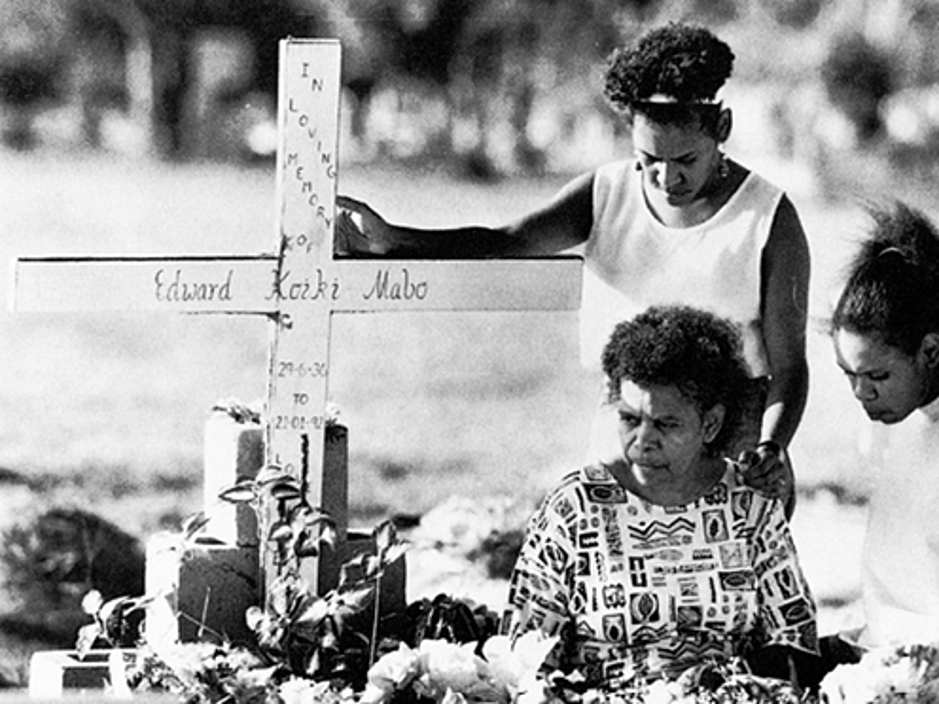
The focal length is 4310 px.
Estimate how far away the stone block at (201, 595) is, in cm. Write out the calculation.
Edges: (145, 587), (259, 587)
Real span ≈ 23.1 cm
Apparent span = 259 − 145 = 114 px
Depth = focal length × real span / apparent span = 4310 × 23.1 / 114 = 873.3 cm
